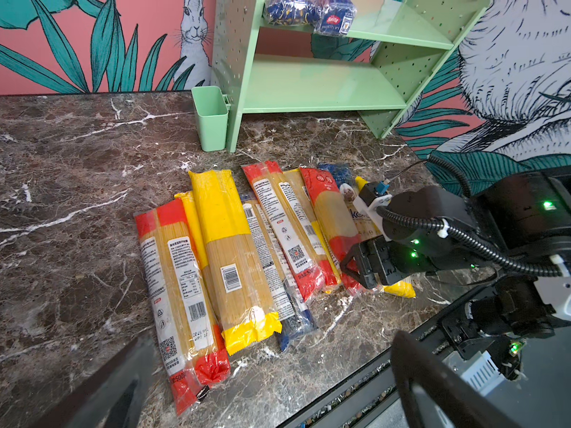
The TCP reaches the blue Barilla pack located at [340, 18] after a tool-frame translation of 4.5 inches right, 6.4 inches up and 15.3 inches forward.
